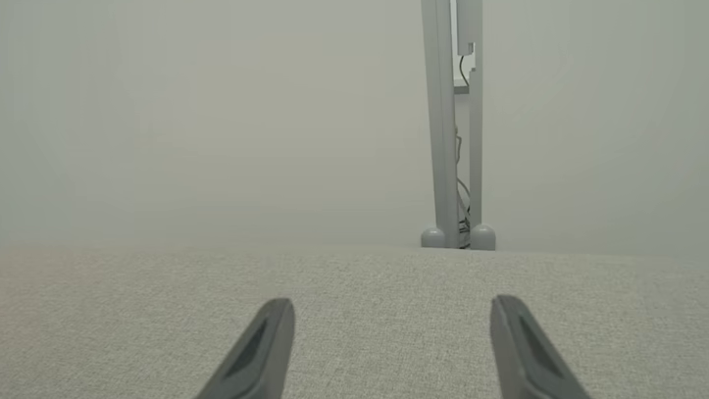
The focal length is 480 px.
The difference in camera distance, the spot at [227, 122] minus the spot at [650, 288], is 0.45 metres.
The difference in camera distance, the spot at [104, 54] minus the spot at [447, 382], is 0.52 metres.
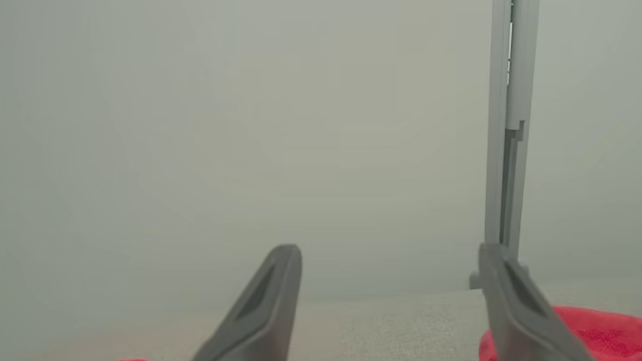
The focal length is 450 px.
The difference in camera distance, the spot at [147, 276] minus the spot at [331, 307], is 0.31 metres.
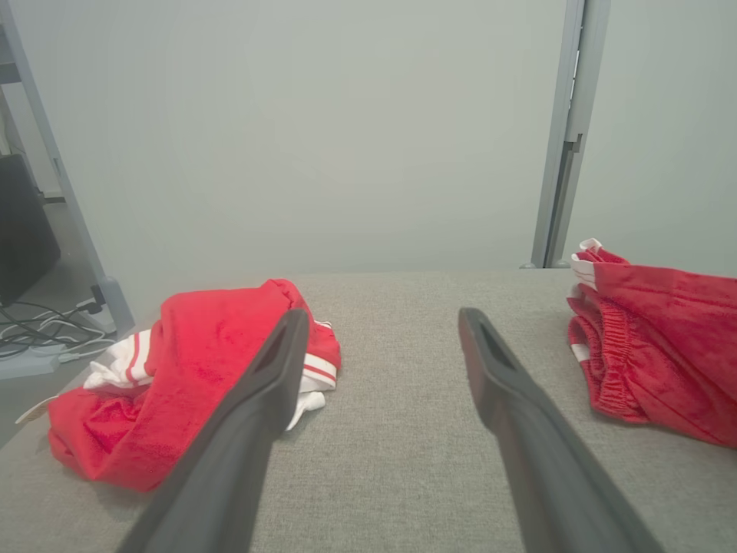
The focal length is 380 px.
The difference in camera distance, the spot at [40, 328] minus the spot at [403, 460], is 0.93 metres.
